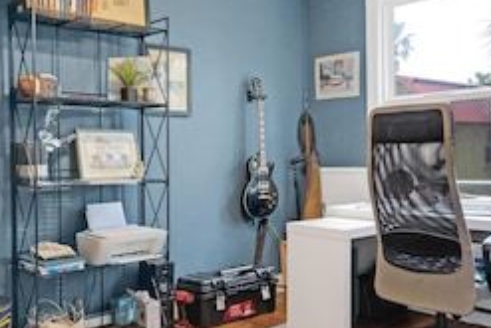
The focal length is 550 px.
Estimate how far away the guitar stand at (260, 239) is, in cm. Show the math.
Endpoints: (263, 218), (256, 266)
Physical span ≈ 37.5 cm
Span in pixels = √((263 − 256)² + (266 − 218)²) = 49 px
Distance = focal length × physical span ÷ span in pixels = 550 × 37.5 ÷ 49 = 420.9 cm
